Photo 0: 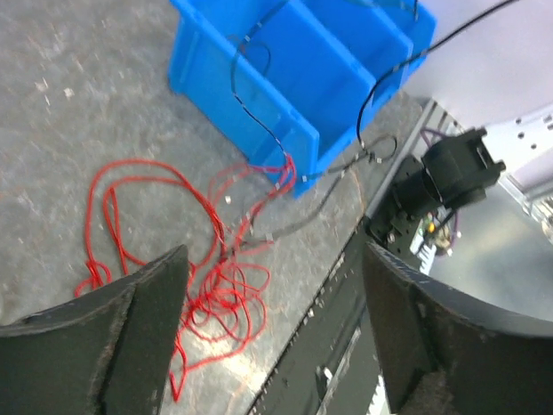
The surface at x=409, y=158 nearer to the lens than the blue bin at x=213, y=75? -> no
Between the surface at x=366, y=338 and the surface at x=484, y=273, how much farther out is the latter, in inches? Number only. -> 6.0
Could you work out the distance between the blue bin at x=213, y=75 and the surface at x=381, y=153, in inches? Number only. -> 12.3
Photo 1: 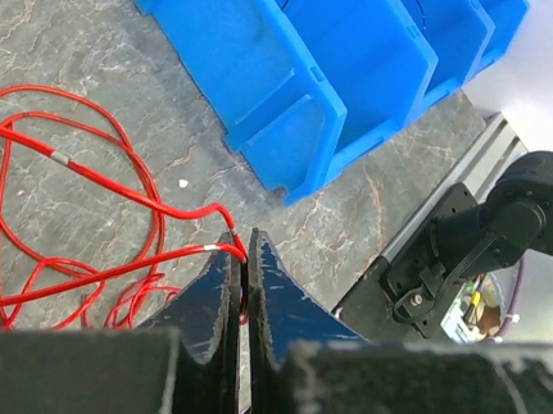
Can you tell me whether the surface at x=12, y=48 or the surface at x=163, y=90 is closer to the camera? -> surface at x=12, y=48
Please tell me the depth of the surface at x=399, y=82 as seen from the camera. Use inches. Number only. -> 17.1
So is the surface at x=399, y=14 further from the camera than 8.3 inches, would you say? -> yes
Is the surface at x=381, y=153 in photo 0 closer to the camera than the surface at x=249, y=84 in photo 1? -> no
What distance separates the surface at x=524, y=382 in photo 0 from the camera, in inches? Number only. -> 2.2
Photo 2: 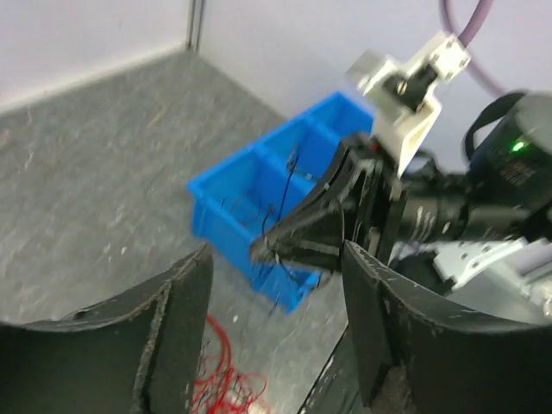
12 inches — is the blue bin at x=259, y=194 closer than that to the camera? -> no
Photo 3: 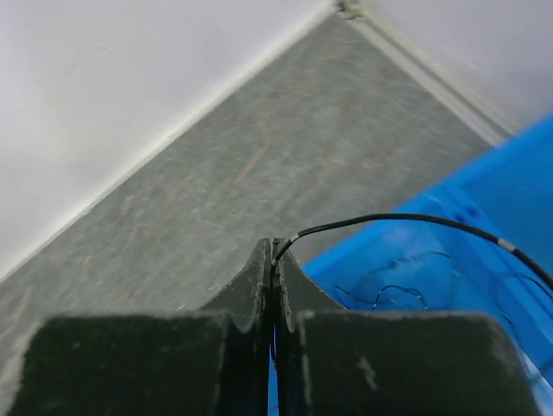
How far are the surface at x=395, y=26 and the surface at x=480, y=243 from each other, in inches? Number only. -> 15.4
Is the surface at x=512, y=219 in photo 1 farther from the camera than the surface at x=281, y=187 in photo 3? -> no
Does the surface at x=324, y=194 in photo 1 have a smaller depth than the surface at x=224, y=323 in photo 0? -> no
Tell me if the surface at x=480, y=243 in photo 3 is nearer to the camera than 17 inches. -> yes
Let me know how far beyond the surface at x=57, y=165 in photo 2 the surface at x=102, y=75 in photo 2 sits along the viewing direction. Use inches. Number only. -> 6.2
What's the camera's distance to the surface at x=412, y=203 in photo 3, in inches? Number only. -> 11.9
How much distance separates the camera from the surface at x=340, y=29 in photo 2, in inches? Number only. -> 27.6
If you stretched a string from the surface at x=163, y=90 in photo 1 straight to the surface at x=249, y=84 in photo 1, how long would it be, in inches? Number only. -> 2.8
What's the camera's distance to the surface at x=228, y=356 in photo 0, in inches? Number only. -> 13.2
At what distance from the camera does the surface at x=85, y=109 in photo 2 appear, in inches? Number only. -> 26.0
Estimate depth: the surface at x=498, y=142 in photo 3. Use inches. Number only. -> 15.7
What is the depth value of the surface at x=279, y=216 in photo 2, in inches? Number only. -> 24.9
